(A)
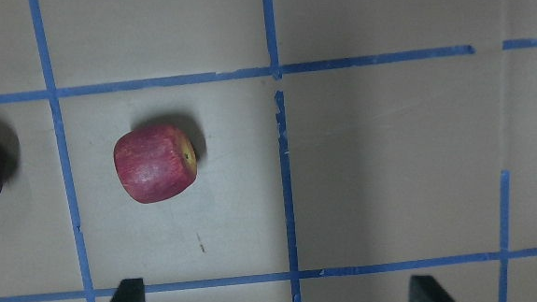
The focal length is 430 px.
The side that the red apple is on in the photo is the left.
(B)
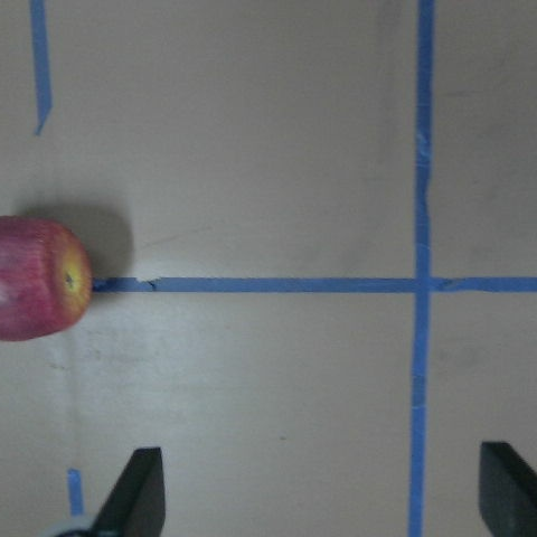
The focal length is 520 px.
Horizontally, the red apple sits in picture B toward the left.
